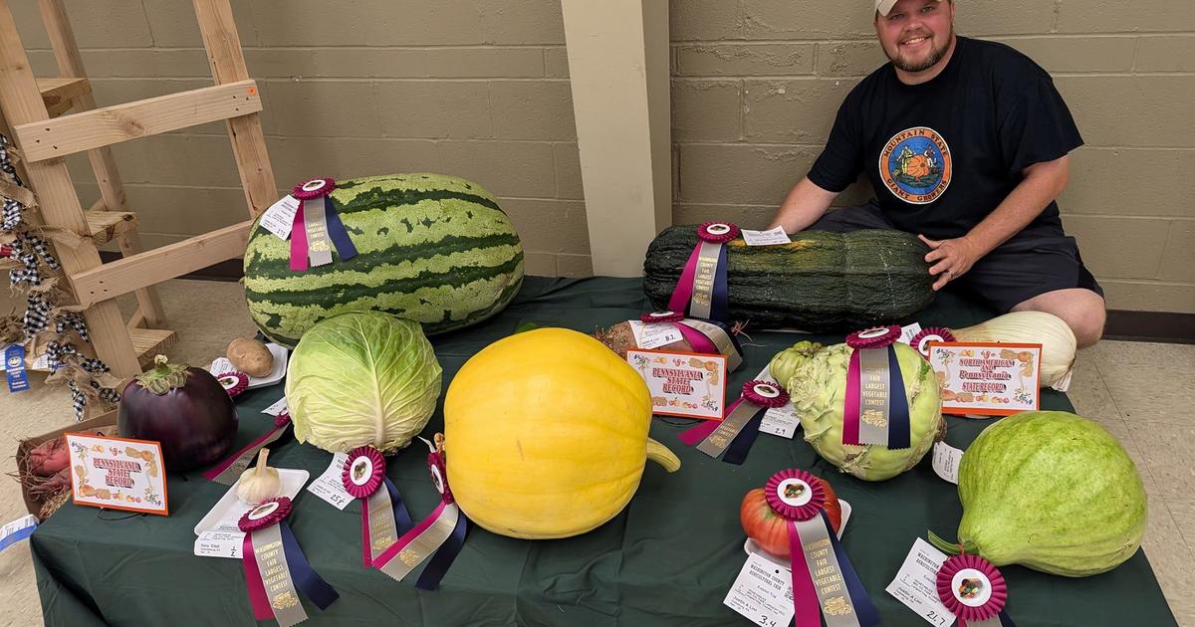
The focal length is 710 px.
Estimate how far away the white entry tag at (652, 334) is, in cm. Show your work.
Edge pixels: (632, 334), (683, 338)
True size ≈ 14.8 cm
Size in pixels = √((683 − 632)² + (338 − 334)²) = 51 px
Depth = focal length × true size / size in pixels = 710 × 14.8 / 51 = 206.0 cm
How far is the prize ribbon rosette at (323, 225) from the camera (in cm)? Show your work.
Edge pixels: (323, 179), (323, 266)
True size ≈ 26.2 cm
Size in pixels = 266 − 179 = 87 px
Depth = focal length × true size / size in pixels = 710 × 26.2 / 87 = 213.8 cm
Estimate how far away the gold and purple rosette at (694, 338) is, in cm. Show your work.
Edge pixels: (644, 314), (738, 366)
True size ≈ 31.8 cm
Size in pixels = √((738 − 644)² + (366 − 314)²) = 107 px
Depth = focal length × true size / size in pixels = 710 × 31.8 / 107 = 211.0 cm
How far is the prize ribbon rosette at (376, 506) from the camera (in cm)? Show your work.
Edge pixels: (357, 447), (385, 552)
True size ≈ 24.9 cm
Size in pixels = √((385 − 357)² + (552 − 447)²) = 109 px
Depth = focal length × true size / size in pixels = 710 × 24.9 / 109 = 162.2 cm
